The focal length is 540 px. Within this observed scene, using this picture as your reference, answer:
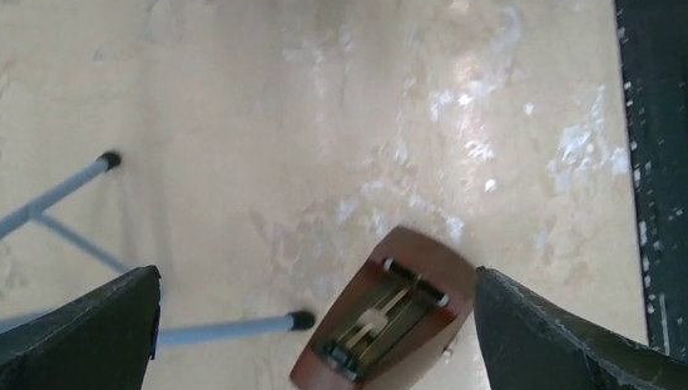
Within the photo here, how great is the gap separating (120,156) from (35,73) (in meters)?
0.166

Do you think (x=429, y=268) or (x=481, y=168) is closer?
(x=429, y=268)

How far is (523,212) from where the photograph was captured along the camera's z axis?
1.470 feet

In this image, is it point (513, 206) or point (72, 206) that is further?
point (72, 206)

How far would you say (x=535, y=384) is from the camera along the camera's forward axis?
10.1 centimetres

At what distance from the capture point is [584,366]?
0.269ft

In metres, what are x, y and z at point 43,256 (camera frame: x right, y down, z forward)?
(-0.351, 0.072, 0.625)

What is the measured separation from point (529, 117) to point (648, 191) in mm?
107

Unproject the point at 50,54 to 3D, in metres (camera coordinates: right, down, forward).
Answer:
(-0.346, -0.165, 0.627)

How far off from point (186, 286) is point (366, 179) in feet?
0.730

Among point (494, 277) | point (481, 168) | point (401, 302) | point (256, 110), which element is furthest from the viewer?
point (256, 110)

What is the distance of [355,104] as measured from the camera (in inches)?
19.64

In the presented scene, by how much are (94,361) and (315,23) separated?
1.486 feet

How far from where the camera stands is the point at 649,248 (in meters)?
0.413

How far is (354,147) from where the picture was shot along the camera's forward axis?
499 millimetres

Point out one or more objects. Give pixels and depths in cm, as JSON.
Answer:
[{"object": "metronome", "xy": [386, 321], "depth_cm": 33.5}]

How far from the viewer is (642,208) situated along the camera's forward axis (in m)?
0.416

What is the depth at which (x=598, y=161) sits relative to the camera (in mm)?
429
